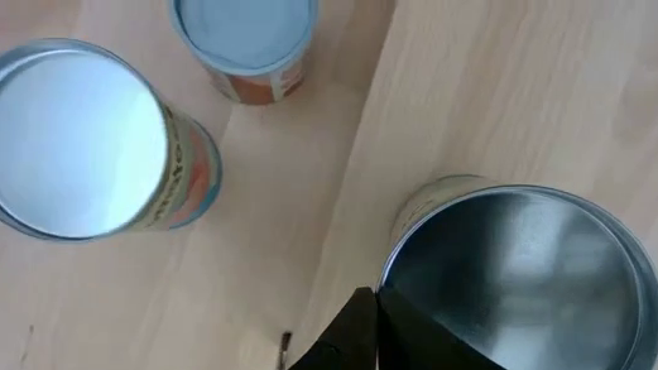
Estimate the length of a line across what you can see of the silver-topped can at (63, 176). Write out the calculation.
Actual size: about 6.7 cm
Edge pixels: (17, 231), (145, 79)
Size in pixels = sqrt((145 - 17)^2 + (231 - 79)^2) = 199 px
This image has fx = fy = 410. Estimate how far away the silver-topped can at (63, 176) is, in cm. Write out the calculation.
Depth = focal length * actual size / size in pixels = 410 * 6.7 / 199 = 13.8 cm
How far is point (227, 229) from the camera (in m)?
0.24
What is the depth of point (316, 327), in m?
0.20
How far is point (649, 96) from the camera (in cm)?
21.0
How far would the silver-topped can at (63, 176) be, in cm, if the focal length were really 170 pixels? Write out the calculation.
Depth = focal length * actual size / size in pixels = 170 * 6.7 / 199 = 5.7 cm
